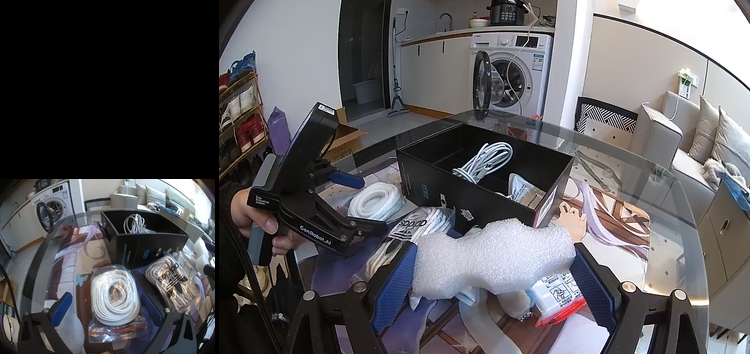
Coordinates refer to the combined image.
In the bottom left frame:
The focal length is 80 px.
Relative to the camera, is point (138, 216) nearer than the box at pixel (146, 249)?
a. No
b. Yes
a
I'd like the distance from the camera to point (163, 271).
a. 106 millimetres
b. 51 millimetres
a
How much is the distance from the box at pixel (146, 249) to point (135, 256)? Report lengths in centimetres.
2.0 centimetres
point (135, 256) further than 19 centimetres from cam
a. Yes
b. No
b
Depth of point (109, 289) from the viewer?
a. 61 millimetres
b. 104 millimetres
b
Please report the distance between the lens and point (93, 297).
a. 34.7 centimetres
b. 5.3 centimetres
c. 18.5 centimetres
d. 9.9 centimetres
d
